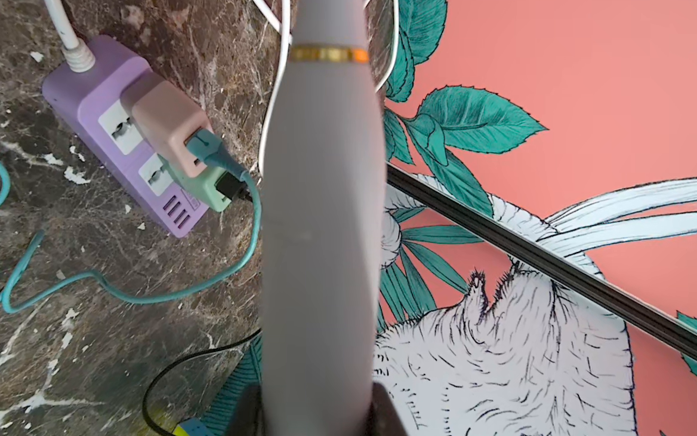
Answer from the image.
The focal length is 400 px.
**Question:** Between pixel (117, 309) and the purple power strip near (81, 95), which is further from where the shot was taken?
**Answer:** pixel (117, 309)

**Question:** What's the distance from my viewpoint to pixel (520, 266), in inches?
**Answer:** 35.8in

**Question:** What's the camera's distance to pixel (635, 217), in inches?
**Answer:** 28.0in

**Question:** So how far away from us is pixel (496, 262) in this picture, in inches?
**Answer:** 35.9in

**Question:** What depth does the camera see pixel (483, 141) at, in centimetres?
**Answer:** 76.2cm

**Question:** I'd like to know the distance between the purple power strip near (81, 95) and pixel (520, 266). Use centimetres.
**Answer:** 88.7cm

